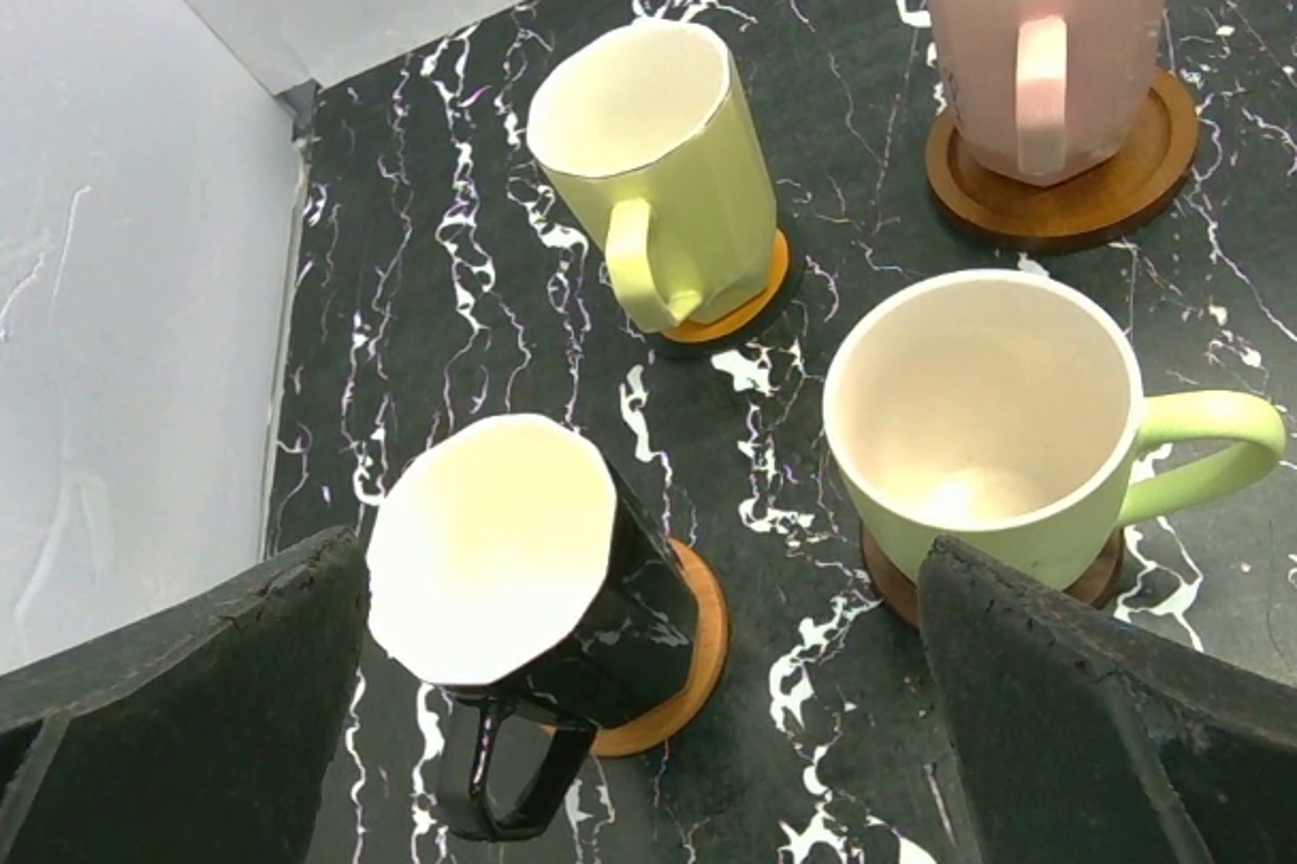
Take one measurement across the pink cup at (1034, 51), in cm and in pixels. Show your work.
Physical size ≈ 7.8 cm
Endpoints: (937, 51), (1157, 51)
Size in pixels = 1157 - 937 = 220 px
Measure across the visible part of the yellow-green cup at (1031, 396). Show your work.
Physical size ≈ 8.3 cm
Endpoints: (962, 271), (1108, 534)
Size in pixels = sqrt((1108 - 962)^2 + (534 - 271)^2) = 301 px
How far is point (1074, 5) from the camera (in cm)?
30.0
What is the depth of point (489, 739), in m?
0.26
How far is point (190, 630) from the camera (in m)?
0.10
